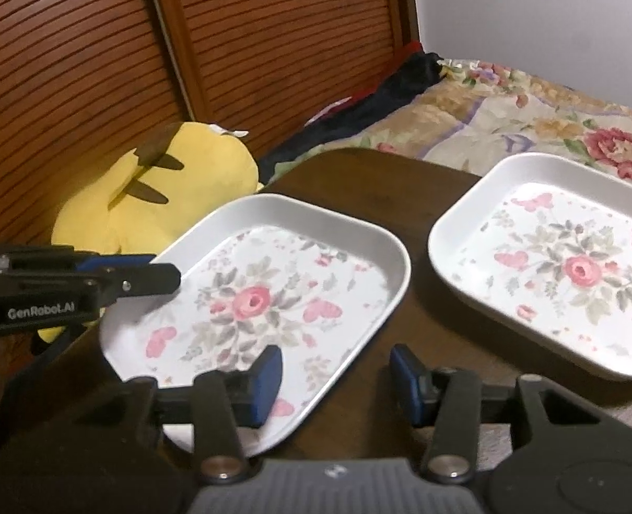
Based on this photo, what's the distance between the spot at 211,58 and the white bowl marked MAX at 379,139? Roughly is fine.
I can't see the white bowl marked MAX here.
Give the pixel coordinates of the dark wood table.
366,170
